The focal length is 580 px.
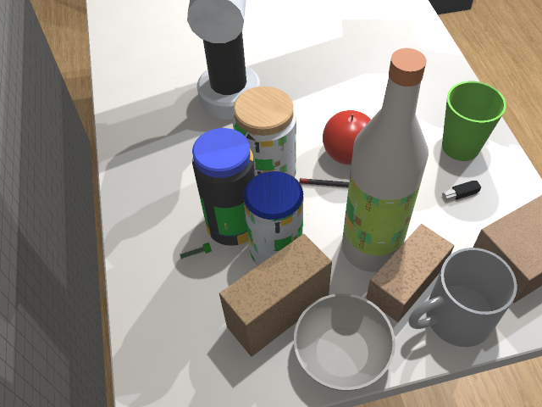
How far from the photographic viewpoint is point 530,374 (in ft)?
4.49

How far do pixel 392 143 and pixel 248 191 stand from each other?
0.17m

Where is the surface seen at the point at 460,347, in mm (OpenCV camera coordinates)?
(215, 163, 650)

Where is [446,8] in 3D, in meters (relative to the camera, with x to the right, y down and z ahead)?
(0.666, -0.740, 2.168)

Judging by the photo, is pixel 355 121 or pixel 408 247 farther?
pixel 355 121

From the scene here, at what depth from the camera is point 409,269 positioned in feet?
2.16

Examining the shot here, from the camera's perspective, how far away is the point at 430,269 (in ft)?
2.15

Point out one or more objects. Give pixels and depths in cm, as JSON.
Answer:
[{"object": "can", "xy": [273, 213], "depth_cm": 62.0}, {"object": "mug", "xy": [474, 290], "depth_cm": 68.6}, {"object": "plug", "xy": [462, 191], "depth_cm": 76.2}, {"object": "cup", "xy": [475, 106], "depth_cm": 79.8}]

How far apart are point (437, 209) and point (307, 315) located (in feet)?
0.80

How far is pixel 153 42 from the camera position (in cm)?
97.9

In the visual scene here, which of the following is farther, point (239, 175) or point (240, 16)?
point (240, 16)

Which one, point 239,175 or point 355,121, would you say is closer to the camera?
point 239,175

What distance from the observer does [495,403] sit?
133.4 cm

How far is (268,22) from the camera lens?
1004 millimetres

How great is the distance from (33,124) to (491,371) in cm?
118.4

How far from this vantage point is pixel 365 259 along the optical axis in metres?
0.69

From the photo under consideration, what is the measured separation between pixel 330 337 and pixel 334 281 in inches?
2.97

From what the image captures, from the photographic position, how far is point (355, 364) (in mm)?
640
